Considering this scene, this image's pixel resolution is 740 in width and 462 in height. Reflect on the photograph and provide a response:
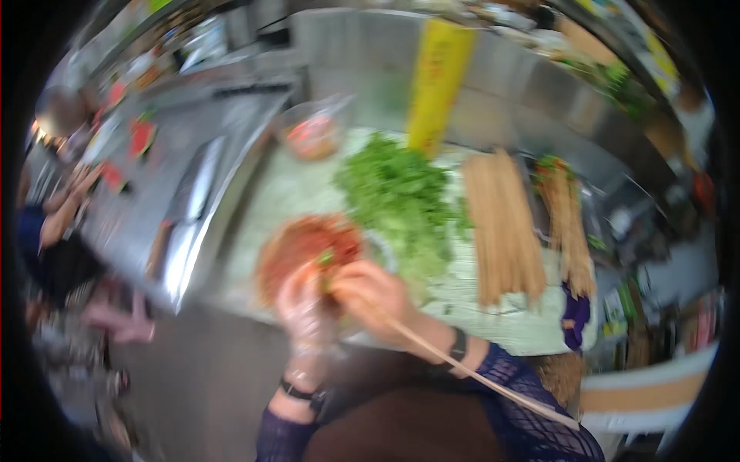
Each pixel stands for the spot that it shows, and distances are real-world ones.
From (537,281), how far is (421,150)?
40.4 cm

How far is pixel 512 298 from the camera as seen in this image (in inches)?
16.76

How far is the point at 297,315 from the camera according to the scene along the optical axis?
0.919 ft

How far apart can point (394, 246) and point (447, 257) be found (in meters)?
0.112

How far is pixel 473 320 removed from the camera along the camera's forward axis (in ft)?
1.349

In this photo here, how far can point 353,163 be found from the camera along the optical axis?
1.698 ft

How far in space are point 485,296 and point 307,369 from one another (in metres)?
0.355

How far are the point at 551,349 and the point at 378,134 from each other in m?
0.672

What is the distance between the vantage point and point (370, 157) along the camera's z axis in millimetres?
511

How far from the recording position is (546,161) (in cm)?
53.7

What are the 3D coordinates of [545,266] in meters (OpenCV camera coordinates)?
(0.403, 0.077, 0.446)

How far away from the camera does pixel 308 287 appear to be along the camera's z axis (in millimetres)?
285

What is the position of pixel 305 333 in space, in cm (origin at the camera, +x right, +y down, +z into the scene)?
(-8.9, 12.8, 27.6)

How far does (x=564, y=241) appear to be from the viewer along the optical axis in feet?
1.405

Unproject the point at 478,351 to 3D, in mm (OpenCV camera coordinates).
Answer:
(148, 168, 281)

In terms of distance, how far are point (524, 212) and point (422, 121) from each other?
1.089ft

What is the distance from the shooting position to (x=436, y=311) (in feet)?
1.352
